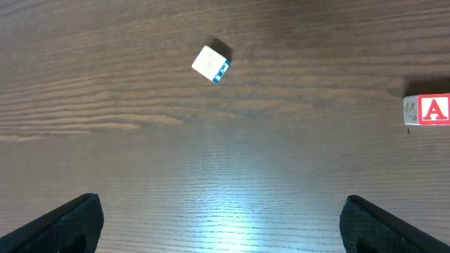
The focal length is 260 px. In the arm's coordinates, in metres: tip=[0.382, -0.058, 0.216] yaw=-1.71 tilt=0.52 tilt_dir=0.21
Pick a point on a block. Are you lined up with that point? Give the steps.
Block: at (210, 64)
Where the gripper would land: (253, 150)
Offset right in the picture ≈ -0.047 m
Offset up in the picture ≈ 0.098 m
Picture right, in the arm's axes = (cos(yaw), sin(yaw)) = (cos(-1.71), sin(-1.71)) = (-0.139, -0.990)
Picture up, in the arm's axes = (-sin(yaw), cos(yaw)) = (0.990, -0.139)
Move = offset right × picture right + offset up × picture up = -0.047 × (-0.139, -0.990) + 0.098 × (0.990, -0.139) = (0.104, 0.033) m
Target = tip + move = (0.382, -0.058) + (0.104, 0.033) = (0.486, -0.025) m
Distance to move = √(0.104² + 0.033²) = 0.109 m
Lined up (within 0.02 m)? 0.109 ≥ 0.02, so no
